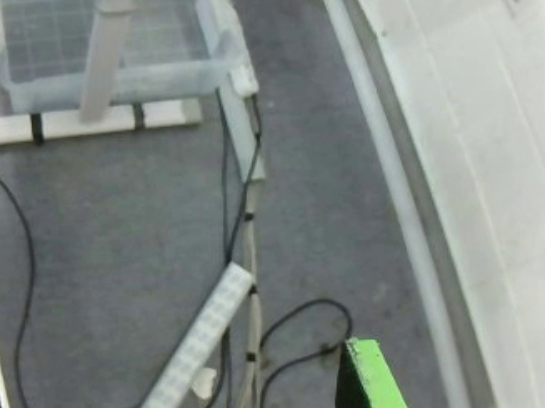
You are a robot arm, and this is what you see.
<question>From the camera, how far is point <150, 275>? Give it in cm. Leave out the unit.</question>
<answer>123.3</answer>
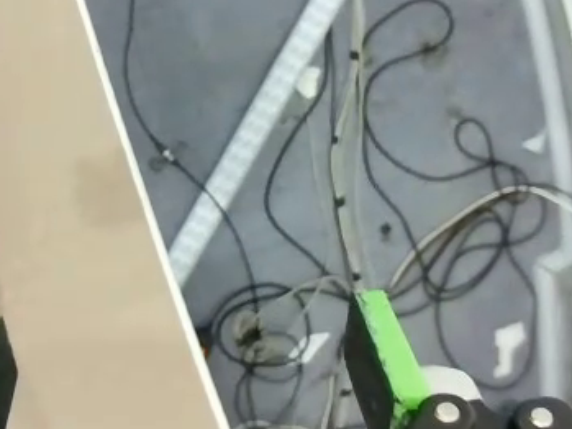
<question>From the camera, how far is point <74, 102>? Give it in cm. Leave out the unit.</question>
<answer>30.6</answer>
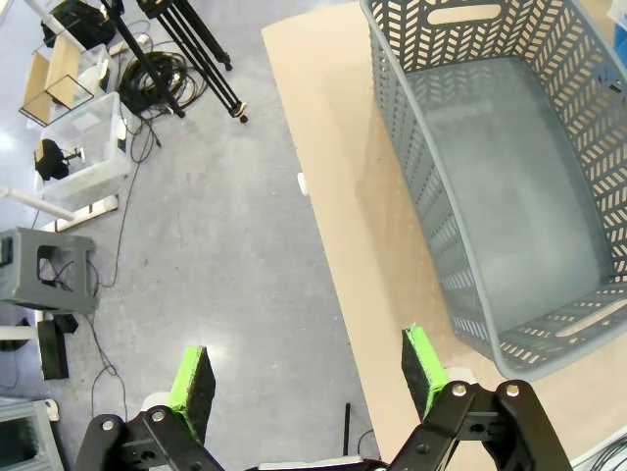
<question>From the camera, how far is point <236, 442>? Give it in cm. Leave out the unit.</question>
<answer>113.7</answer>
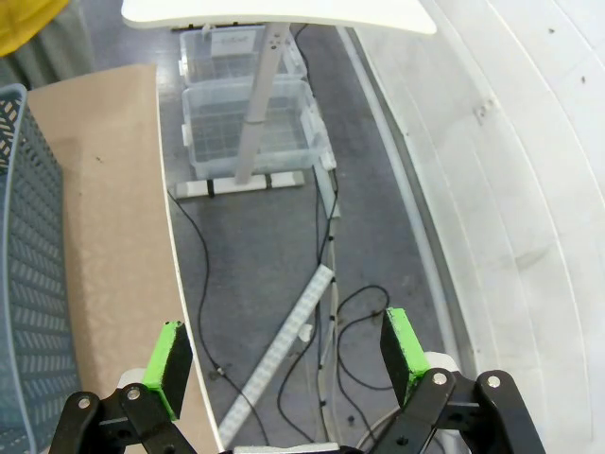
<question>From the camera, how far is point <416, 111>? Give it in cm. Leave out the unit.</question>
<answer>139.3</answer>
